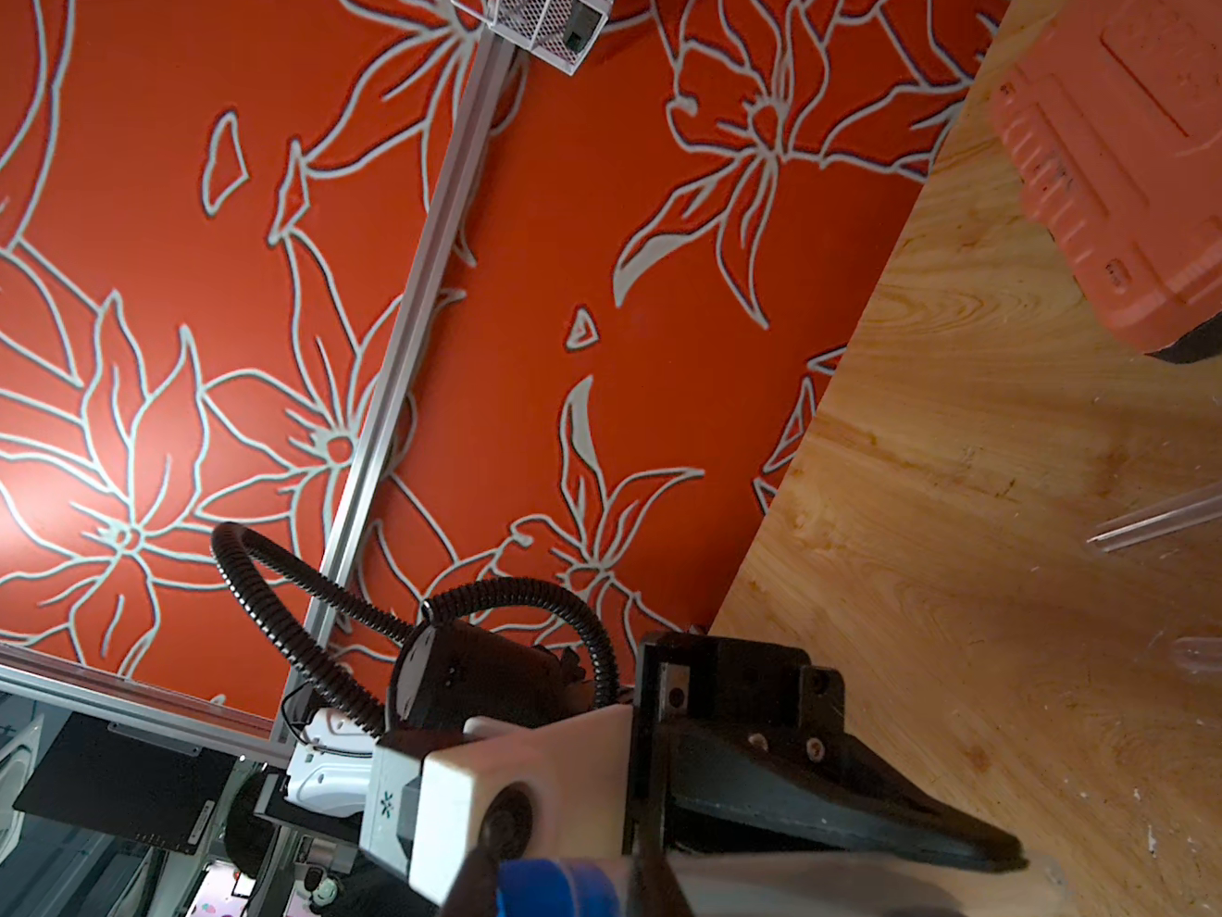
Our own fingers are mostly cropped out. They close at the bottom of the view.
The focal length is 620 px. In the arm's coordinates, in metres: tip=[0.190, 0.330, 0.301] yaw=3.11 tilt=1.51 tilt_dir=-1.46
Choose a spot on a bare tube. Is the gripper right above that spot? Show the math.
Bare tube: pixel (1127, 532)
Where the gripper would land: right of the picture
Gap right in the picture: about 0.030 m (measured parallel to the ground, though from here the point appears left of the landing spot)
Gap up in the picture: about 0.211 m
Picture right, in the arm's axes = (cos(yaw), sin(yaw)) = (cos(3.11), sin(3.11)) = (-1.000, 0.032)
Picture up, in the arm's axes = (-sin(yaw), cos(yaw)) = (-0.032, -1.000)
Move = gap right * picture right + gap up * picture up = 0.030 * (-1.000, 0.032) + 0.211 * (-0.032, -1.000) = (-0.037, -0.210) m
Target = tip + move = (0.190, 0.330) + (-0.037, -0.210) = (0.153, 0.120) m
Distance to move = sqrt((-0.037)^2 + (-0.210)^2) = 0.213 m
Lined up (within 0.02 m)? 0.213 >= 0.02, so no
